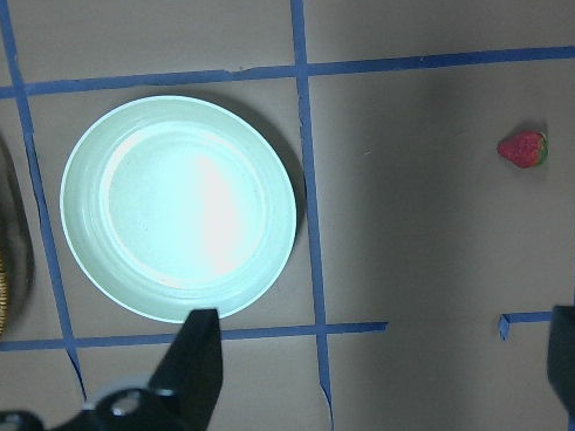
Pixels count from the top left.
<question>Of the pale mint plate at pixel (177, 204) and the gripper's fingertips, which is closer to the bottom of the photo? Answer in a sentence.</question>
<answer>The gripper's fingertips are closer to the bottom edge than the pale mint plate at pixel (177, 204).</answer>
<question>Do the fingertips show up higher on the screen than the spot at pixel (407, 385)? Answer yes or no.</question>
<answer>Yes.</answer>
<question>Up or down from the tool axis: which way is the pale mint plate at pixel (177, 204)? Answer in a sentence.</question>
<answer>In the tool frame, pointing straight at the pale mint plate at pixel (177, 204) requires the gripper to move down.</answer>
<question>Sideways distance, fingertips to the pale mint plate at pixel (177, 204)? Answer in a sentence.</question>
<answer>Centering the tool tip on the pale mint plate at pixel (177, 204) calls for a sideways translation of 16.3 cm left.</answer>
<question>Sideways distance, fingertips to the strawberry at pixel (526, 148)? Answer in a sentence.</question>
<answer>Centering the tool tip on the strawberry at pixel (526, 148) calls for a sideways translation of 12.8 cm right.</answer>
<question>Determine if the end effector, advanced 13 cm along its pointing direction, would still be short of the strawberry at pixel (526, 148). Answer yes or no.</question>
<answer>yes</answer>
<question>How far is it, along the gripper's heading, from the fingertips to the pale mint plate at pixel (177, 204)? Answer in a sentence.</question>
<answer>The gripper's remaining advance to be level with the pale mint plate at pixel (177, 204) is 30.9 cm.</answer>
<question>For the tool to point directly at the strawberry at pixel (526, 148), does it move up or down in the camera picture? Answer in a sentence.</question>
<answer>The gripper, to aim squarely at the strawberry at pixel (526, 148), must move in the image up.</answer>
